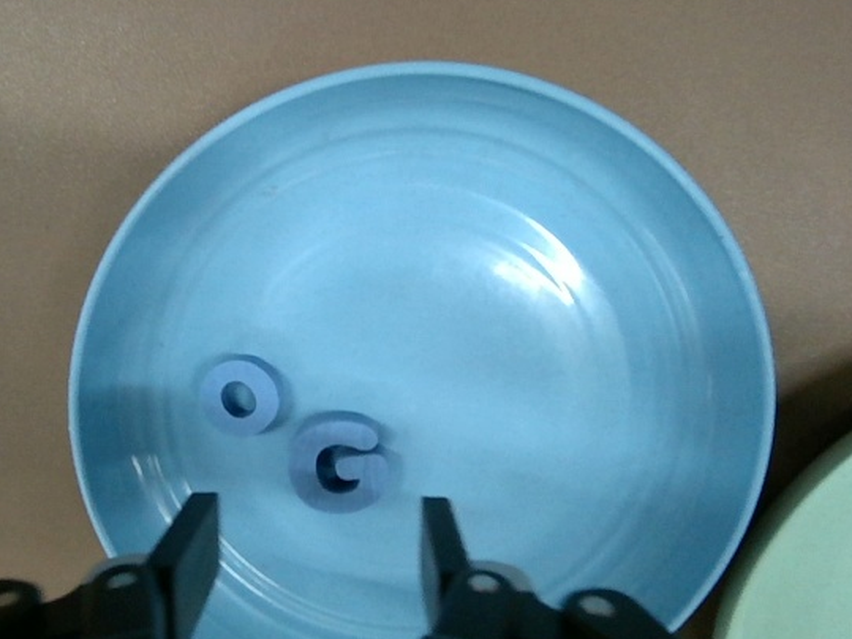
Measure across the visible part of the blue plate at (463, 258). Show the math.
True span ≈ 19.0 cm
Edges: (72, 434), (759, 301)
Span in the image = √((759 - 72)² + (434 - 301)²) = 700 px
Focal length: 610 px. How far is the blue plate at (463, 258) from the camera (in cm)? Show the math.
Distance from the camera = focal length × true span / span in the image = 610 × 19.0 / 700 = 16.6 cm
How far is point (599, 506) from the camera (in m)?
0.193
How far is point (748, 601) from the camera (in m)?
0.176
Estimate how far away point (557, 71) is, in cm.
17.9
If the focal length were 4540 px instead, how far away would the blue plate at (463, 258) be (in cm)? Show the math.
Distance from the camera = focal length × true span / span in the image = 4540 × 19.0 / 700 = 123.2 cm
